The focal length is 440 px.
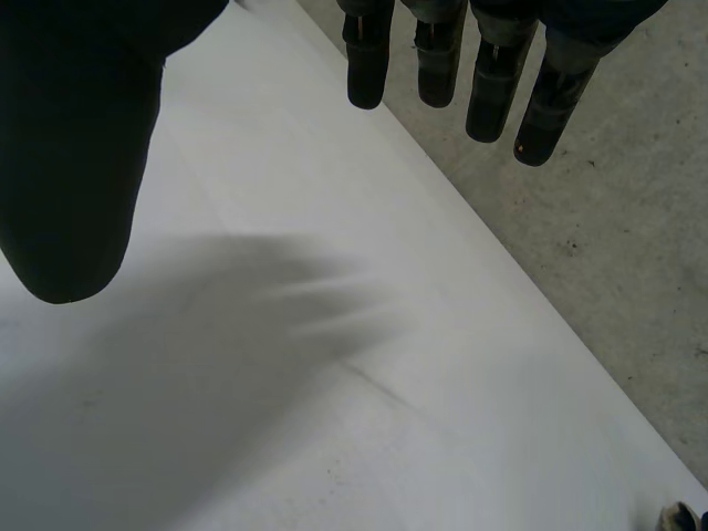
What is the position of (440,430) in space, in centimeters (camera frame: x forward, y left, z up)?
(23.5, -4.9, -9.1)

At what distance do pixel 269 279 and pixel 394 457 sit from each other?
0.103 m

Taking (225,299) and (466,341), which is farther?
(466,341)

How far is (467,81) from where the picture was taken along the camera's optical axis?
27.30 inches

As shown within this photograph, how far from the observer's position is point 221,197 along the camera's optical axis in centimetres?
23.8

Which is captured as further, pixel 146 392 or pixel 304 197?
pixel 304 197

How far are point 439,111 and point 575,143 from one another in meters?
0.218

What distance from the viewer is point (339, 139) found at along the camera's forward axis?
1.442 feet

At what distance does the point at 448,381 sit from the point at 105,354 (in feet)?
0.656

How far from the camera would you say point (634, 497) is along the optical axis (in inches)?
14.14

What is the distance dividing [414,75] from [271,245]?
0.609 m

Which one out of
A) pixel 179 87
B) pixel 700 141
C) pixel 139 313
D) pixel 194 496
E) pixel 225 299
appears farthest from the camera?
pixel 700 141

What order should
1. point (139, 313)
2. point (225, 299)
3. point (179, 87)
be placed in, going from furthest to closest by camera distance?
point (179, 87) > point (225, 299) > point (139, 313)

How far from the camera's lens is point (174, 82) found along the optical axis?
0.938ft

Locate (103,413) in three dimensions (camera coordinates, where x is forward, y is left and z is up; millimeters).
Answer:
(130, 74, -46)

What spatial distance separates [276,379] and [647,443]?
52.7 cm

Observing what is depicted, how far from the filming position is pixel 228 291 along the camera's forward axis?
0.196m

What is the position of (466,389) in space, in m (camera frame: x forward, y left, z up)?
(0.283, -0.075, -0.083)

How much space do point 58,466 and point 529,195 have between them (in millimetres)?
661

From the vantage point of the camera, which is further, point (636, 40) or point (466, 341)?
point (636, 40)

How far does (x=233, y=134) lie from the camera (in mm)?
293

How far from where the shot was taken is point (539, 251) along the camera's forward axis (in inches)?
25.70

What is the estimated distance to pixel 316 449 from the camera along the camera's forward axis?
17.2 centimetres
